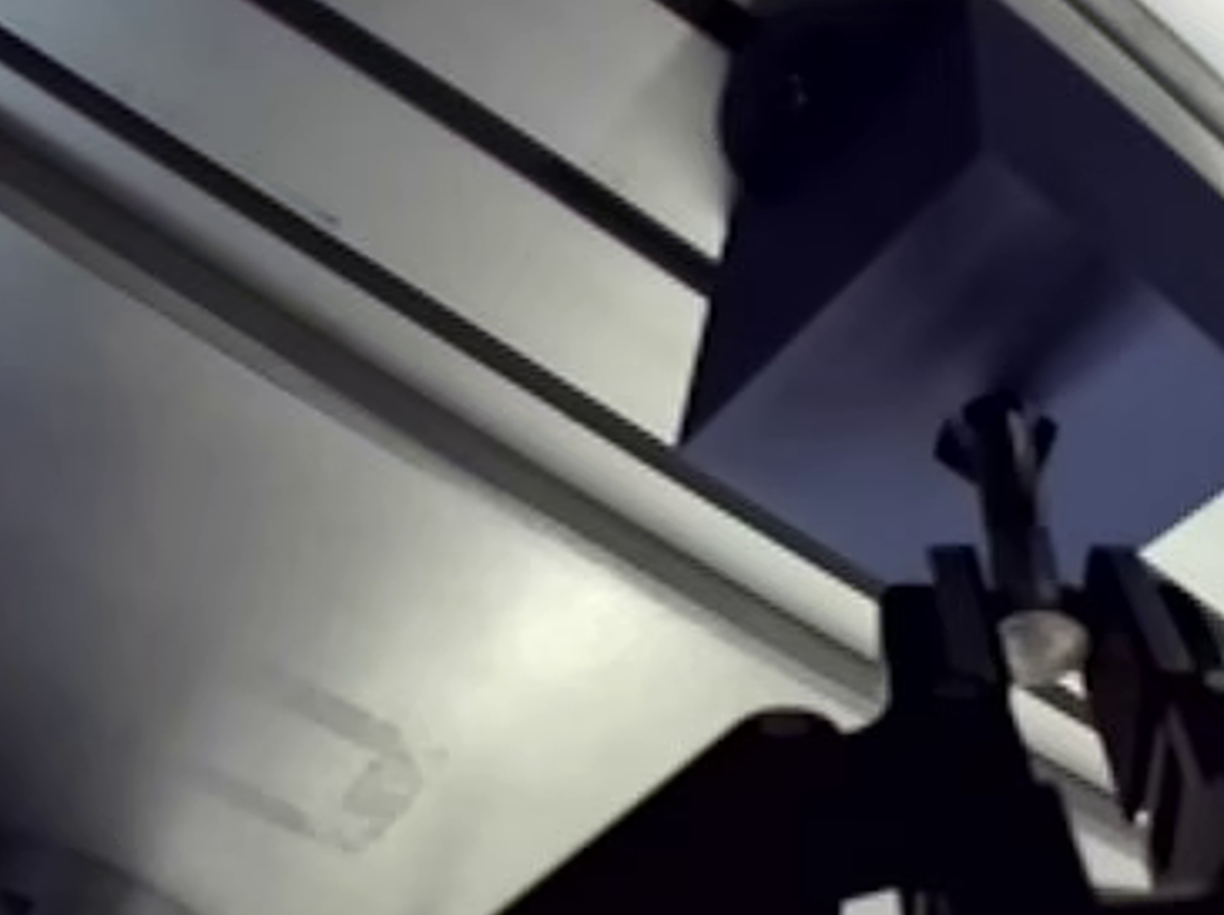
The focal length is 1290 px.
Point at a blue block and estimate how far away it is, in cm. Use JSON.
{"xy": [974, 232], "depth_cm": 17.9}
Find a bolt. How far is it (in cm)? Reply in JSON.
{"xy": [1000, 474], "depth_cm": 18.7}
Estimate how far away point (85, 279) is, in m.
0.265
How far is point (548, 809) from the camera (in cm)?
40.0
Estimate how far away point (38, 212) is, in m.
0.259
